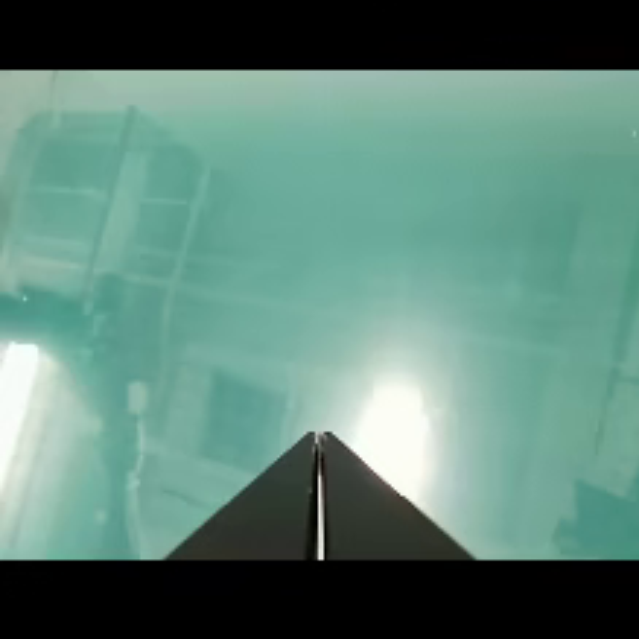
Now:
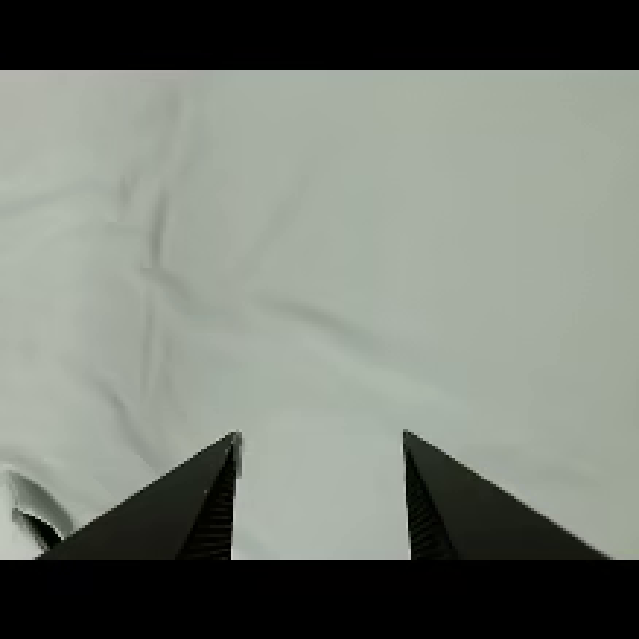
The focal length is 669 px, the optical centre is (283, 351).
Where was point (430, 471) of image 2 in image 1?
on the gripper
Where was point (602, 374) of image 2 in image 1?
out of view
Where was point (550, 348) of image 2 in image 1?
out of view
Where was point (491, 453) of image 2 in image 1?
out of view
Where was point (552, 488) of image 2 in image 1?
out of view
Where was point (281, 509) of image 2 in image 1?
out of view
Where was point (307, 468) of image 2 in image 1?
out of view
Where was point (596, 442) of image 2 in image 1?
out of view
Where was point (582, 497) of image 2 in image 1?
out of view
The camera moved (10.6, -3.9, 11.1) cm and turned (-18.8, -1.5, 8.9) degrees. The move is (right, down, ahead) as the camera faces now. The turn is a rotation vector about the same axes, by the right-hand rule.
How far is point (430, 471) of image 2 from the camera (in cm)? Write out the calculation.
Match in image 1: it moves with the camera, so can't triangulate
Estimated depth ≈ 13.9 cm
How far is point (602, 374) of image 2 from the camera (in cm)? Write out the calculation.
Match in image 1: out of view, so can't triangulate
Estimated depth ≈ 31.0 cm
